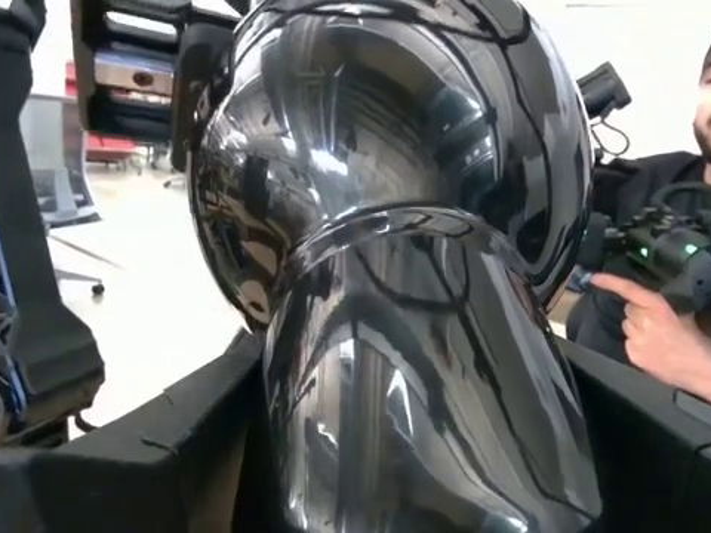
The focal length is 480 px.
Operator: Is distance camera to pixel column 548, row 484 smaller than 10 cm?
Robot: Yes.
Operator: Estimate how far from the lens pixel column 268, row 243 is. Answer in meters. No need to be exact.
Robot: Approx. 0.11 m.
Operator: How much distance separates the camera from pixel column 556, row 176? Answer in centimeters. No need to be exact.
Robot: Approx. 11 cm.
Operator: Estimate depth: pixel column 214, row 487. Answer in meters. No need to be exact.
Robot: Approx. 0.07 m.
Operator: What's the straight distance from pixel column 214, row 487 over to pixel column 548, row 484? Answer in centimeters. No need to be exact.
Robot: Approx. 5 cm.
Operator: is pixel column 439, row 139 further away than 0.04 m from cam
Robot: Yes.
